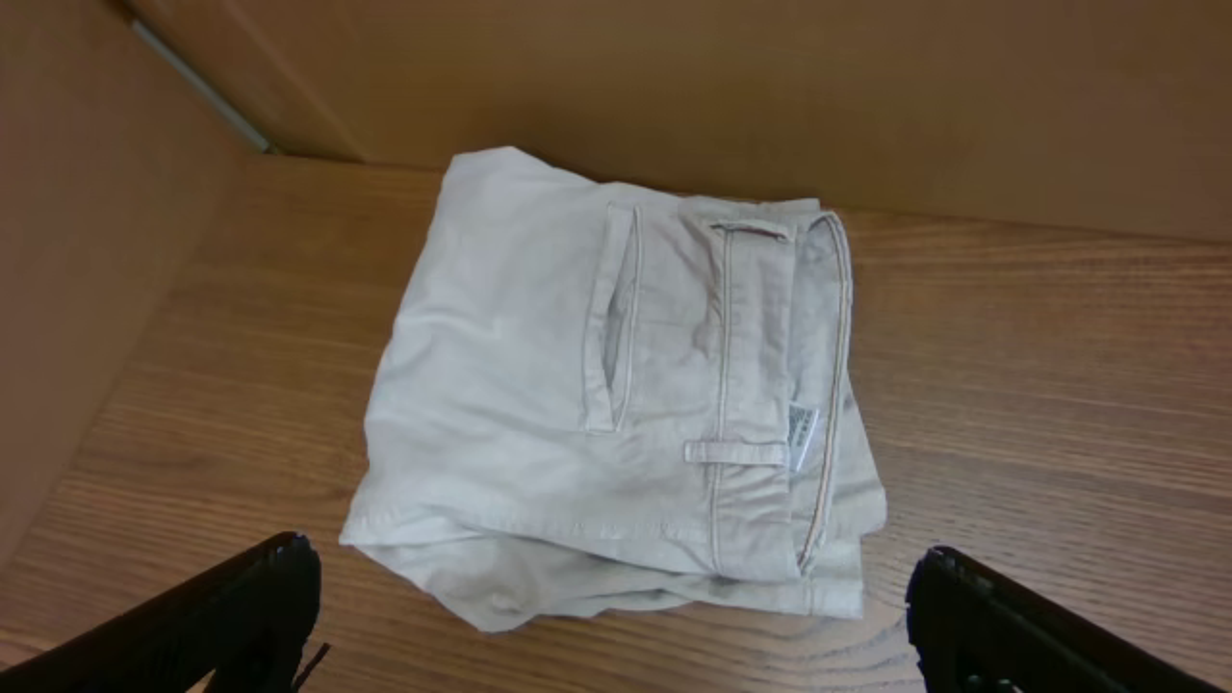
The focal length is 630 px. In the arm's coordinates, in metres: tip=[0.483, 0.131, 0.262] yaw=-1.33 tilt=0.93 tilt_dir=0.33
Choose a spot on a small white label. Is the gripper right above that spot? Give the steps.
Small white label: pixel (801, 416)
Where the gripper would land: (673, 638)
Gap right in the picture: about 0.076 m
Gap up in the picture: about 0.111 m
Picture right, in the arm's axes = (cos(yaw), sin(yaw)) = (cos(-1.33), sin(-1.33)) = (0.238, -0.971)
Picture up, in the arm's axes = (-sin(yaw), cos(yaw)) = (0.971, 0.238)
Move = gap right * picture right + gap up * picture up = 0.076 * (0.238, -0.971) + 0.111 * (0.971, 0.238) = (0.126, -0.047) m
New position = tip + move = (0.483, 0.131) + (0.126, -0.047) = (0.609, 0.084) m
Length of the move = sqrt(0.126^2 + (-0.047)^2) = 0.134 m
Lined up (within 0.02 m)? 0.134 >= 0.02, so no
